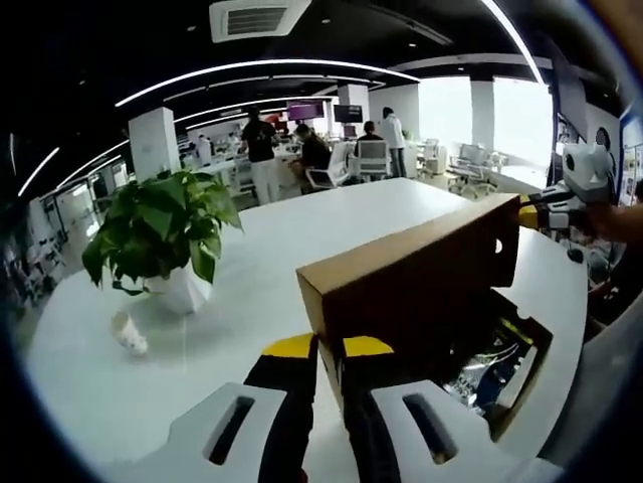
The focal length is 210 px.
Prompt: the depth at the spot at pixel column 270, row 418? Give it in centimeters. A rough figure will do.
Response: 4

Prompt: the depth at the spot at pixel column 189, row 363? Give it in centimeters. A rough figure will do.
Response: 27

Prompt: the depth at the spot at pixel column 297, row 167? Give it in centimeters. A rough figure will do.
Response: 283

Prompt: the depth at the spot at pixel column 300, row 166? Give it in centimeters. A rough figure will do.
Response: 275

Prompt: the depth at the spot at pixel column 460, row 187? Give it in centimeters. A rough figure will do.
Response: 347

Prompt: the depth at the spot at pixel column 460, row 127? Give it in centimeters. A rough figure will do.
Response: 384

